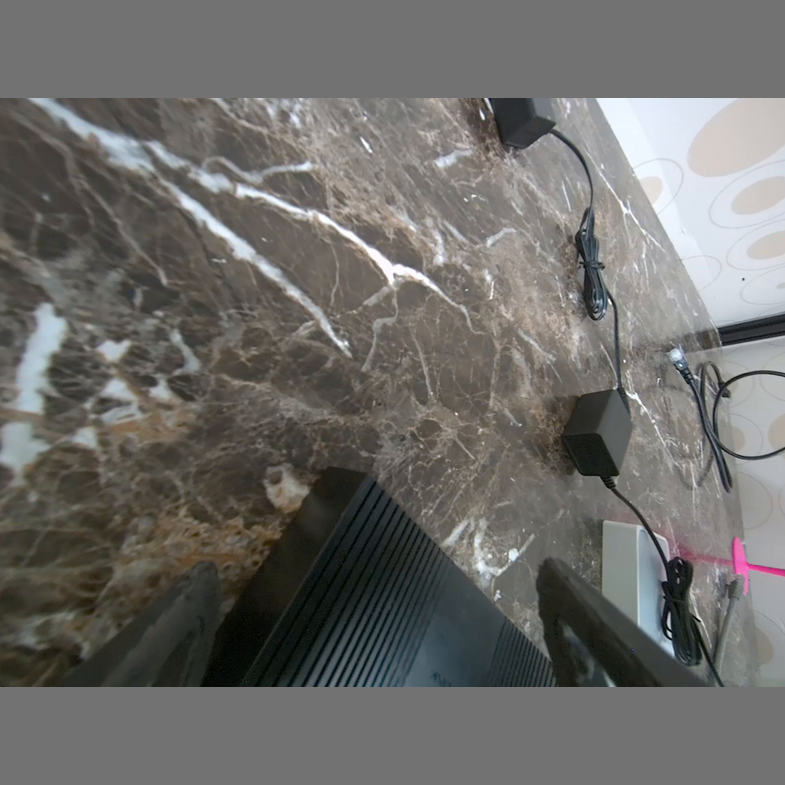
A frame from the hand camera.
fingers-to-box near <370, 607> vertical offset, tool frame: down by 0.010m
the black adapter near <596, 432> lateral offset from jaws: right by 0.145m
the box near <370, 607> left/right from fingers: left by 0.001m
